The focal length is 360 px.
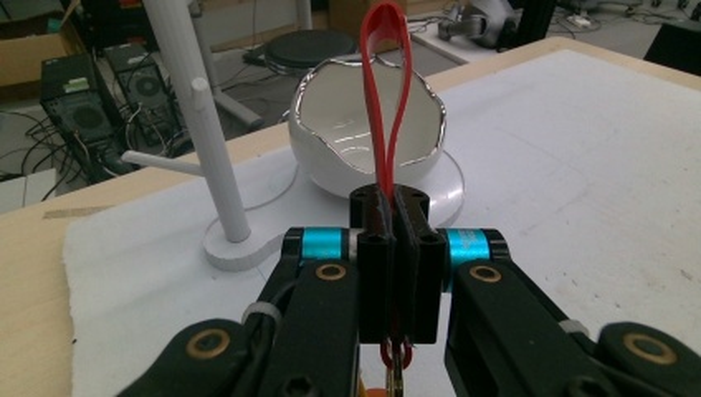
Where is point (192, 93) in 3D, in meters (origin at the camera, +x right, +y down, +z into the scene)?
(-0.091, -0.060, 0.207)

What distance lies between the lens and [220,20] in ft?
7.045

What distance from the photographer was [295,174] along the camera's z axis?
1.175 ft

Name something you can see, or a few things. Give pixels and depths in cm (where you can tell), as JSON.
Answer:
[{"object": "white bowl", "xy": [364, 124]}, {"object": "post", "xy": [217, 156], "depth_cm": 24.0}]

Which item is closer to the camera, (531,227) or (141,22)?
(531,227)

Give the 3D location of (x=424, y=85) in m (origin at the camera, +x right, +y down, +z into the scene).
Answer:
(0.067, -0.101, 0.321)

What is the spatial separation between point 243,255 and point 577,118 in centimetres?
45.8

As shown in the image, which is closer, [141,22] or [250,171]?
[250,171]

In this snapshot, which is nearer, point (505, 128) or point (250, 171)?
point (250, 171)

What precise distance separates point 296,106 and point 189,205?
0.149 meters

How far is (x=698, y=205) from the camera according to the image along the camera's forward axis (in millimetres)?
346

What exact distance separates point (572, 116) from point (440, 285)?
501 mm

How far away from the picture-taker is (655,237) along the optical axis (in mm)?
314

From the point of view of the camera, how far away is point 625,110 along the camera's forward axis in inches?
19.28

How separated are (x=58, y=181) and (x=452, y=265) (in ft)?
4.938

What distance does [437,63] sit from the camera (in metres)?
2.328

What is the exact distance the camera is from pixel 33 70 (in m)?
1.963

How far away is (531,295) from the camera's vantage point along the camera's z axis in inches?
2.53
